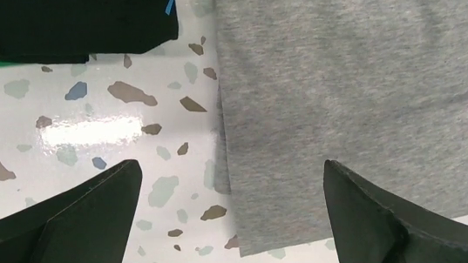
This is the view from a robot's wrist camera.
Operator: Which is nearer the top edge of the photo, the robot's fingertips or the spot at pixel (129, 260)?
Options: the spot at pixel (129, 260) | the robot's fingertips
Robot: the robot's fingertips
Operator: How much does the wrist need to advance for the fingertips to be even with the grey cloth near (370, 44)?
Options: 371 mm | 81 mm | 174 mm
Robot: 81 mm
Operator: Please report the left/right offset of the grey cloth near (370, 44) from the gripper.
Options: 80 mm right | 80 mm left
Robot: 80 mm right
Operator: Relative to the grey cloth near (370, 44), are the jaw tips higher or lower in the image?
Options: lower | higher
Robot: lower
